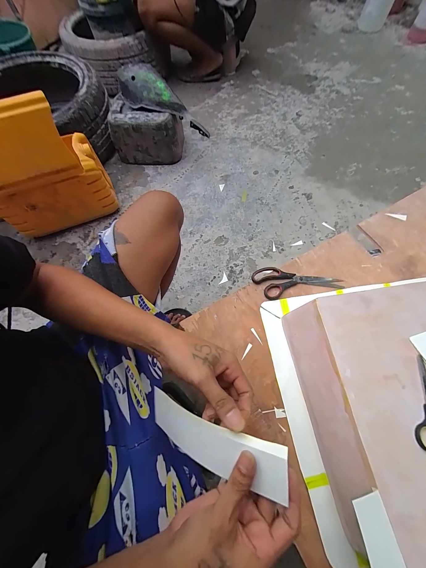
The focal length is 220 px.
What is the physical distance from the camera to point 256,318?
550 millimetres

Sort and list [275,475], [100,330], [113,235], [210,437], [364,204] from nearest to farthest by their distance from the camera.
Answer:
[275,475] < [210,437] < [100,330] < [113,235] < [364,204]

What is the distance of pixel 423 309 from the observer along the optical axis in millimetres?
409

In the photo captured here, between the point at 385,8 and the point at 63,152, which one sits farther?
the point at 385,8

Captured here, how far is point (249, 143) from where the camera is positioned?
3.759 feet

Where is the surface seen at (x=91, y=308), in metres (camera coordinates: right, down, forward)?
(-0.171, 0.034, 0.306)

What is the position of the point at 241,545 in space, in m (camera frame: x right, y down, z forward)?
(0.026, 0.239, 0.199)

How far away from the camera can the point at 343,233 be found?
0.643 meters

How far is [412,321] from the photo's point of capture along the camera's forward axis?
40.2 cm

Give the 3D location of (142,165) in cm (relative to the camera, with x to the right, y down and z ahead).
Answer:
(-35.6, -59.7, 110.2)

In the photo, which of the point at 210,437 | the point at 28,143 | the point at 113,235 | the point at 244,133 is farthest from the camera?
the point at 244,133

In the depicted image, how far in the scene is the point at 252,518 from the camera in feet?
0.732

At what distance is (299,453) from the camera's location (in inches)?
17.69

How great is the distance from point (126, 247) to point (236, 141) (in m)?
1.044

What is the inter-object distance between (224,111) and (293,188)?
0.674m

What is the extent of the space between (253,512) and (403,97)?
2.006 m

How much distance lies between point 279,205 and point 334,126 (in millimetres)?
678

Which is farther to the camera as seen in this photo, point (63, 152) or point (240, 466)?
point (63, 152)

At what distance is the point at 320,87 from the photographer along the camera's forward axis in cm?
135.0

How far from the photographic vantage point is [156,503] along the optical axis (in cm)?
31.1

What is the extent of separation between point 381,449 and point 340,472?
87 millimetres

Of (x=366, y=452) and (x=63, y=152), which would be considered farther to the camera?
(x=63, y=152)

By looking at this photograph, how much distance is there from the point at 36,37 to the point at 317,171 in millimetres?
2206
